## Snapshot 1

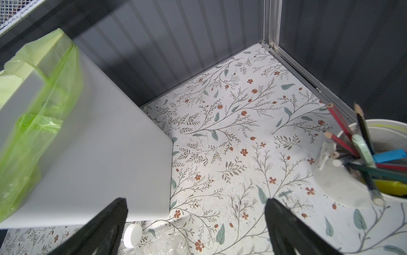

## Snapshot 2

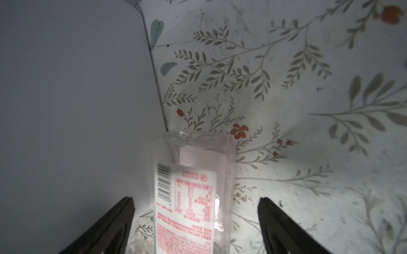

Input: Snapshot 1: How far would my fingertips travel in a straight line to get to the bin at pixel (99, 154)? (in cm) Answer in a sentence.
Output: From the end effector fingertips to the bin at pixel (99, 154) it is 17.5cm.
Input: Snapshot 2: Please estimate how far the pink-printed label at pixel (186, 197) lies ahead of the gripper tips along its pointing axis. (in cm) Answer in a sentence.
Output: Along the tool axis, the pink-printed label at pixel (186, 197) sits beyond the tool tip by 0.8cm.
